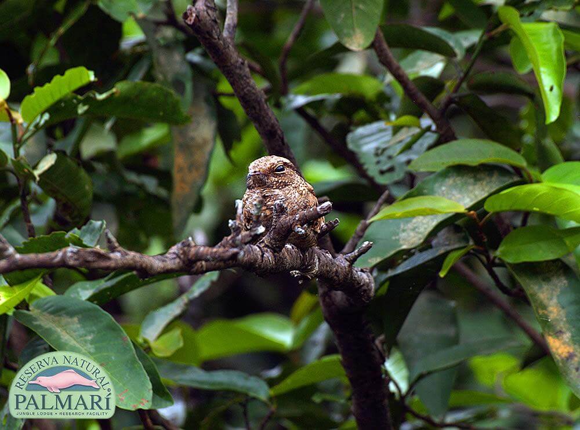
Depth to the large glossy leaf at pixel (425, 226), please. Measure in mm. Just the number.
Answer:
1073
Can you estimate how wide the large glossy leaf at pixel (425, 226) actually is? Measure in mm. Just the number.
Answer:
90
